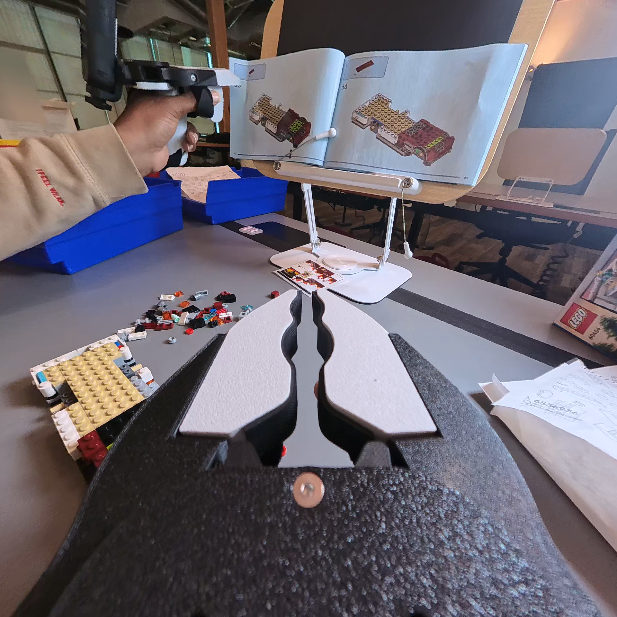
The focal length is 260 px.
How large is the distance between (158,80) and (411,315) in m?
0.418

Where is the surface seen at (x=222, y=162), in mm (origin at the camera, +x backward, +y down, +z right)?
(-3201, -1810, -1059)

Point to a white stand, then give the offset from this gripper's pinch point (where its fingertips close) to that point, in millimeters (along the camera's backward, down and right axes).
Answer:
[367, 277], offset (-296, -45, 101)

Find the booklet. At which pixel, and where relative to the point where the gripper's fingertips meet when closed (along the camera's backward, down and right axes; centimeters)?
(400,110), offset (-15.8, -22.3, 10.8)

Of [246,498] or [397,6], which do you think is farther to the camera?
[397,6]

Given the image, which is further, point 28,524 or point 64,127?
point 64,127

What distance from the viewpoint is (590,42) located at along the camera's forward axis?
4071 mm

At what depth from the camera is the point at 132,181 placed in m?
0.310

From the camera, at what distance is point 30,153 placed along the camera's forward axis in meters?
0.258

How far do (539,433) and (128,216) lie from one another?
59.9cm

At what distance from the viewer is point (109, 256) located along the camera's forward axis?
443 millimetres

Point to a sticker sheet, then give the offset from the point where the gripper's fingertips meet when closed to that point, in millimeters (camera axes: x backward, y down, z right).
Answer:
(308, 275), offset (-286, -46, 1)

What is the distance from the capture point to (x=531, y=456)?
19.9 cm

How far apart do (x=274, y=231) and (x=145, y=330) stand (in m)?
0.411

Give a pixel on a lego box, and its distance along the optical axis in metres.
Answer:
[591,310], 0.318 metres

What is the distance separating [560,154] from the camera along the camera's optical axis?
1.144m

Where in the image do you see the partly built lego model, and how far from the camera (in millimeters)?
[93, 384], 207 millimeters

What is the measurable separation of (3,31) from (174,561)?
815.6 centimetres

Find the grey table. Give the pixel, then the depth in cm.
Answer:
(434,334), 32.4 cm

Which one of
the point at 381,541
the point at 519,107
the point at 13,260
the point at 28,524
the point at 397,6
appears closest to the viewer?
the point at 381,541

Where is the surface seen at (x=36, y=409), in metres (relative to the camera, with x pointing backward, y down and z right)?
(-0.206, 0.081, -0.217)

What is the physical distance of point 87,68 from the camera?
0.880 ft

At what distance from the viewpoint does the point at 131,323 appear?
30.5cm
